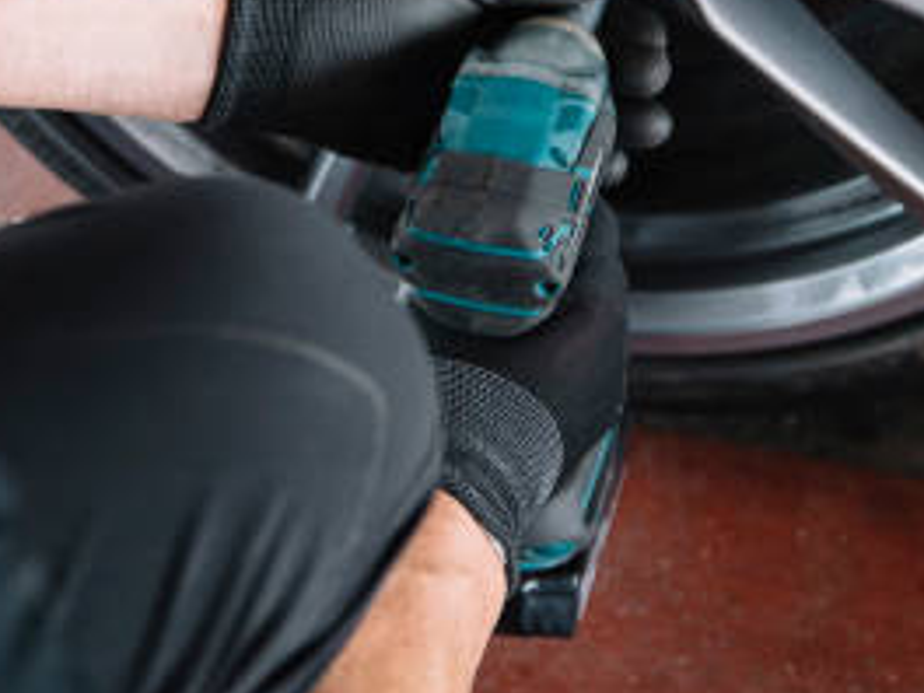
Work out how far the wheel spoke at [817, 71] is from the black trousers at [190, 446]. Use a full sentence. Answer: The distance from the wheel spoke at [817, 71] to the black trousers at [190, 446] is 39.2 cm.
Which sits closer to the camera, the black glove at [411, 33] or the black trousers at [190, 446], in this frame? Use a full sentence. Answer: Depth-wise, of the black glove at [411, 33] and the black trousers at [190, 446], the nearer is the black trousers.
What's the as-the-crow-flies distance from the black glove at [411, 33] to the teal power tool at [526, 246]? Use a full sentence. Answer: distance from the black glove at [411, 33] to the teal power tool at [526, 246] is roughly 10.1 cm
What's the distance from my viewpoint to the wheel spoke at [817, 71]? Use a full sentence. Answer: Along the camera's viewing axis, the wheel spoke at [817, 71] is 112.9 cm out.
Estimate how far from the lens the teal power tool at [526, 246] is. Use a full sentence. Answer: The z-distance from the camera to the teal power tool at [526, 246] is 103.3 cm.
